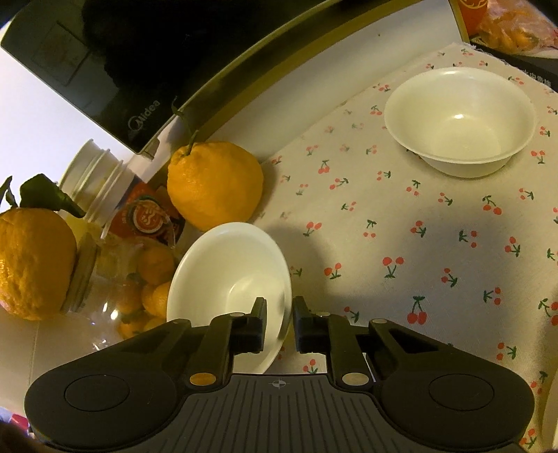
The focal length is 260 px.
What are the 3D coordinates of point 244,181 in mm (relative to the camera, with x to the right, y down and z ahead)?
(-32, -53, 232)

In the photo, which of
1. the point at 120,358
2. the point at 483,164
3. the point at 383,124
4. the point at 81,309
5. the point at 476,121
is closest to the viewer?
the point at 120,358

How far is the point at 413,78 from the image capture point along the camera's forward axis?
164mm

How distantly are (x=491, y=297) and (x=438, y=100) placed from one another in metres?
0.156

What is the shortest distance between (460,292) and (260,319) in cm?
11.5

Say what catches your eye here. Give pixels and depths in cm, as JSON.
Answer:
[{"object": "cherry-print cloth", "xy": [401, 223], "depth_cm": 16.8}]

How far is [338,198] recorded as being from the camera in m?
0.211

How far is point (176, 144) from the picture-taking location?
305 millimetres

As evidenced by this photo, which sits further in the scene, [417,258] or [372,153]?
[372,153]

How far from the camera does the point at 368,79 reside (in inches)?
10.40

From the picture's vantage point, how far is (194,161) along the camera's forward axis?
0.703 ft

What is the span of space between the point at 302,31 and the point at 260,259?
255 mm

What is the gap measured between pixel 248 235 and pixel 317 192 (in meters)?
0.094

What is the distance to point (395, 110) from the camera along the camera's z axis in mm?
164

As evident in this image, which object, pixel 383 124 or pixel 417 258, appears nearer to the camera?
pixel 417 258

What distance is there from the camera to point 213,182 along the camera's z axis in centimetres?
21.8

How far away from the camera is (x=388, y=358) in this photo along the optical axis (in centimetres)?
6.6

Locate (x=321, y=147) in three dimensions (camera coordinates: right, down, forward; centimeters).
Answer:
(4.3, -9.6, 25.6)
